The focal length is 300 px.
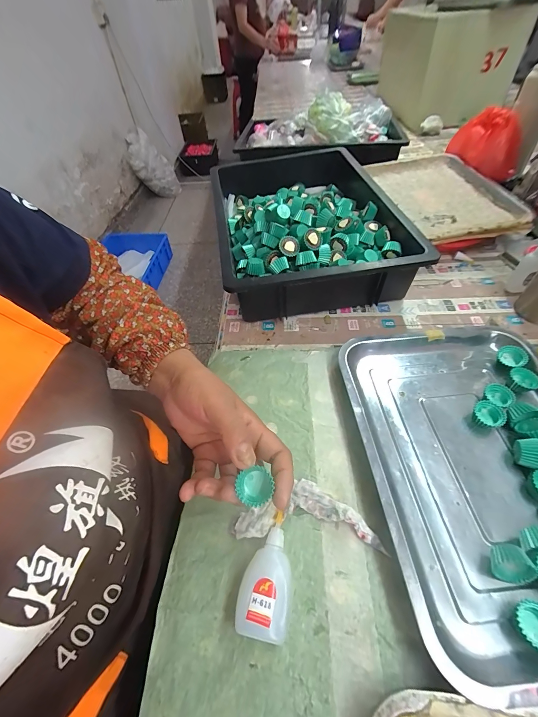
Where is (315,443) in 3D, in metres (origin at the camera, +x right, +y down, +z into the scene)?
(0.055, 0.101, 0.358)

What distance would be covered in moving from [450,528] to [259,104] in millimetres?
2055

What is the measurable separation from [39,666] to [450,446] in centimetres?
41.7

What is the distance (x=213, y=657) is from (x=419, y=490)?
9.40 inches

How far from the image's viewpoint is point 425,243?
446 mm

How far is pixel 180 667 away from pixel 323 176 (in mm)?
852

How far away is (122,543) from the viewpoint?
258 mm

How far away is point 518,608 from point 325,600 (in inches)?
6.19

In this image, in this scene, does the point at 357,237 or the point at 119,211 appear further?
the point at 119,211

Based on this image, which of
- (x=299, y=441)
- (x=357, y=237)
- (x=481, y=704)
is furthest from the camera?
(x=357, y=237)

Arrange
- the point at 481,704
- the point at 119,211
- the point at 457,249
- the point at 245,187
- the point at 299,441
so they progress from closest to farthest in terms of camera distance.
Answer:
the point at 481,704 → the point at 299,441 → the point at 457,249 → the point at 245,187 → the point at 119,211

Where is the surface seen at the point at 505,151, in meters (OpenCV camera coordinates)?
(0.500, -0.440, 0.641)

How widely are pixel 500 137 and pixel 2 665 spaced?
954 millimetres

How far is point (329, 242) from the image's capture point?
18.87 inches

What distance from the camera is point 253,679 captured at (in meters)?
0.237

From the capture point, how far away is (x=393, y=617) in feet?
0.839

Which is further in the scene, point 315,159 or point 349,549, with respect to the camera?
point 315,159

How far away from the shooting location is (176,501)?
1.155ft

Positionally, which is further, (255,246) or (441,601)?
(255,246)

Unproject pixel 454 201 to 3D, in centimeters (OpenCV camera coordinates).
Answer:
(38.5, -32.6, 62.8)

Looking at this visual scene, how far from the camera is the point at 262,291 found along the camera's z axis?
1.380 feet

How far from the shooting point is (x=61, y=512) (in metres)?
0.206

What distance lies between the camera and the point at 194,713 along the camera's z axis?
226 mm
